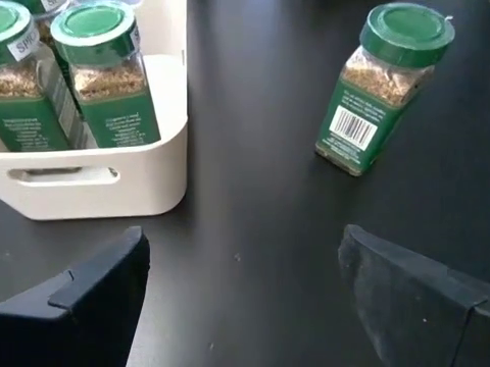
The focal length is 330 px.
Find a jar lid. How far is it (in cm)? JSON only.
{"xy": [408, 32], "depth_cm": 17.0}
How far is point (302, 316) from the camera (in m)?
0.199
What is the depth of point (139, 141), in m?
0.219
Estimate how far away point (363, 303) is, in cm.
9.1
